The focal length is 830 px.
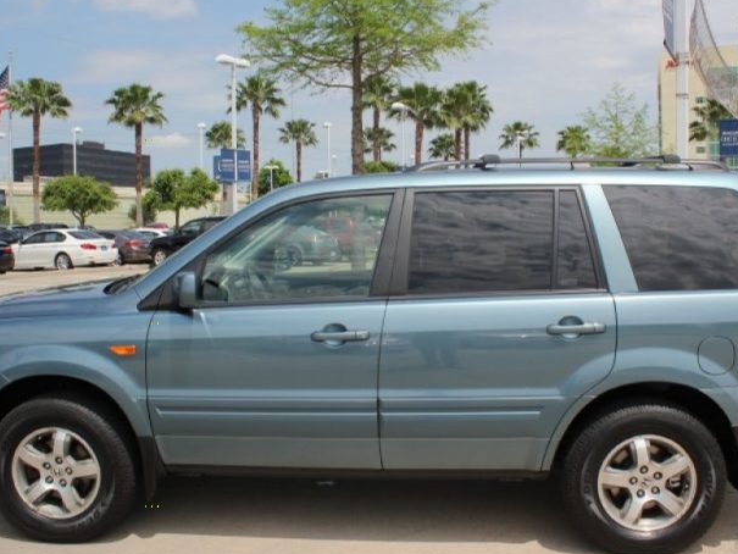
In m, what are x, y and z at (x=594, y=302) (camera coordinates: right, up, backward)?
(1.07, -0.12, -3.92)

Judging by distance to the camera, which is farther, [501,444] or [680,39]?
[680,39]

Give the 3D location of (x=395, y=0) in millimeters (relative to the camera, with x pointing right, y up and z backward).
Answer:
(583, 5997, -17926)

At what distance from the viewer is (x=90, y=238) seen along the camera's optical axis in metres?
28.5

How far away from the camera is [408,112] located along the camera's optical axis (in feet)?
138

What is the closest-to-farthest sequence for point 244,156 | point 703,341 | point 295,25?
point 703,341 → point 295,25 → point 244,156

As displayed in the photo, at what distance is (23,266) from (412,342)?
88.1 ft

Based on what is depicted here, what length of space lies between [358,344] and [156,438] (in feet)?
3.69

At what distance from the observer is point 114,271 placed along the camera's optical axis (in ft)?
88.4

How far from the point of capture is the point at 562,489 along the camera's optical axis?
399 cm

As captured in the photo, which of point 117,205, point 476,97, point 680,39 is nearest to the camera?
point 680,39

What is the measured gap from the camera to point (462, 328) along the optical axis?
391cm

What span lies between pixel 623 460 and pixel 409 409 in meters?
1.07

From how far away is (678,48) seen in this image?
50.8 feet

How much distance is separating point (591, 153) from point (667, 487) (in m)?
22.1

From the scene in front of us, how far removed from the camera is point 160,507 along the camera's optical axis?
476cm

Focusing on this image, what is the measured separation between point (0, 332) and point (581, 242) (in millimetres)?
2948

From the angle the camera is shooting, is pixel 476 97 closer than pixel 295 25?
No

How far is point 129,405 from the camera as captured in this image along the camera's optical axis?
162 inches

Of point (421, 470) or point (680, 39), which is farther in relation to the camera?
point (680, 39)

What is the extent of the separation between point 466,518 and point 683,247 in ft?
6.05

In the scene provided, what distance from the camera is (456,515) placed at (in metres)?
4.57

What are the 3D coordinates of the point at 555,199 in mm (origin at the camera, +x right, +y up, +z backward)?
(934, 388, -4132)
